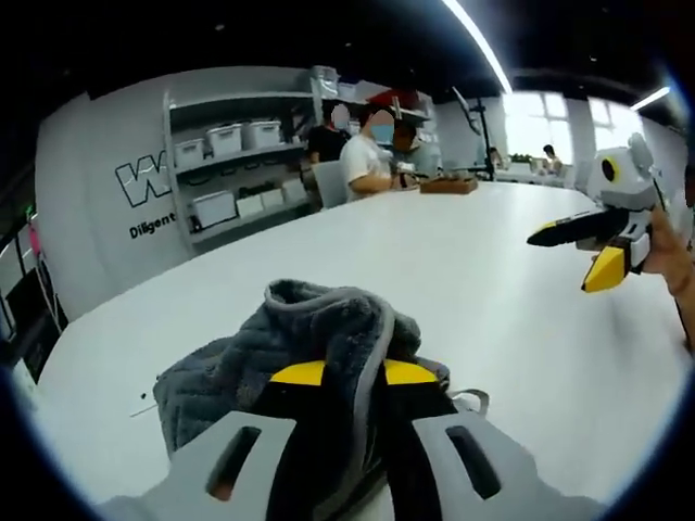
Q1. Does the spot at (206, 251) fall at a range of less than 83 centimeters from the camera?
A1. no

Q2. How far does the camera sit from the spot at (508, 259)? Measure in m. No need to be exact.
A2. around 0.32 meters

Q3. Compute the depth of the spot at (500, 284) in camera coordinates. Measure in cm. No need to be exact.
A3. around 26 centimeters

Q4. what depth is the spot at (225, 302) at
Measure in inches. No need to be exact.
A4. around 13 inches

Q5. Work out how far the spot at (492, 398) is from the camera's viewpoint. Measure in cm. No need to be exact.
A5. around 13 centimeters

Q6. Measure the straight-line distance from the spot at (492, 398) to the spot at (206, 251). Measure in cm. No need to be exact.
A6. around 243 centimeters

